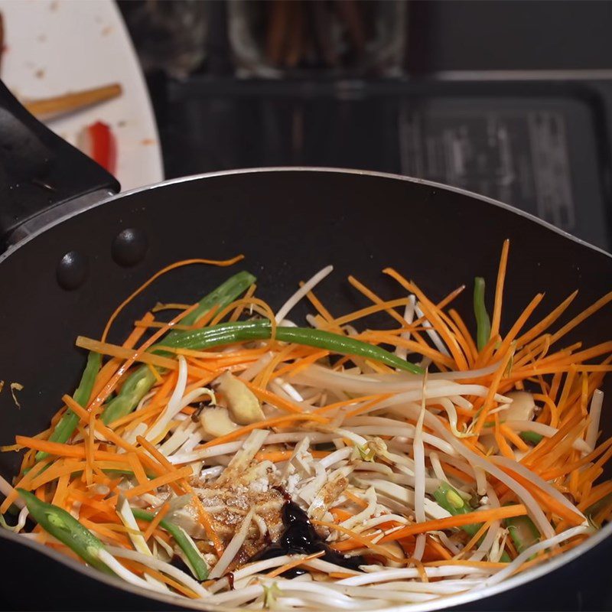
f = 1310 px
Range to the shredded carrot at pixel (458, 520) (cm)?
Around 41.6 centimeters.
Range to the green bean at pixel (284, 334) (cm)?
Around 46.6 centimeters.
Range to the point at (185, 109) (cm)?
Around 67.8 centimeters.
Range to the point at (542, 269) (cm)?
Around 45.8 centimeters.
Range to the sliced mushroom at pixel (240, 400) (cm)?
Around 45.2 centimeters.
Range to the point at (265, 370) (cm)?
Around 46.2 centimeters.
